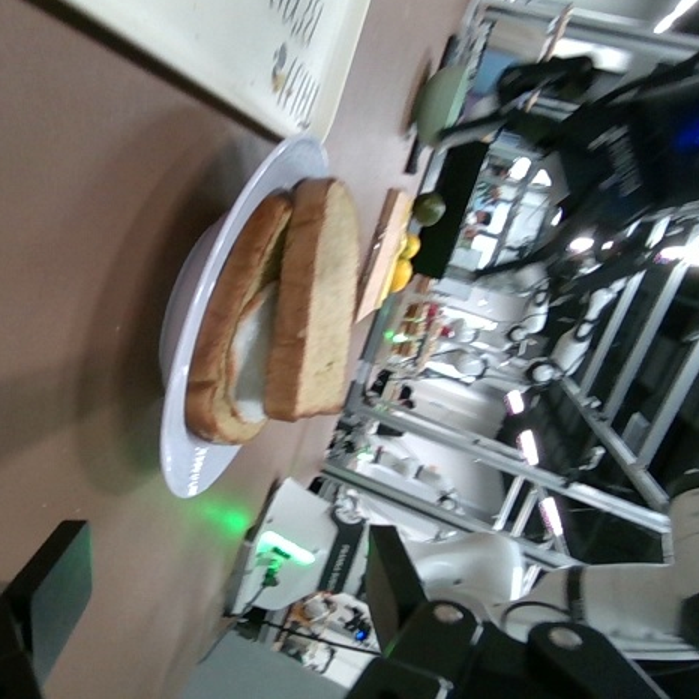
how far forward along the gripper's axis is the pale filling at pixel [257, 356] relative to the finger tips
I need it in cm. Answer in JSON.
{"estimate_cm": 17.9}
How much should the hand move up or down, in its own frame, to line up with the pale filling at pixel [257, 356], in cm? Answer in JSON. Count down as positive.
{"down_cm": -4.0}
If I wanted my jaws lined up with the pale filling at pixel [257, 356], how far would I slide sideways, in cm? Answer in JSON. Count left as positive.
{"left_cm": -0.5}
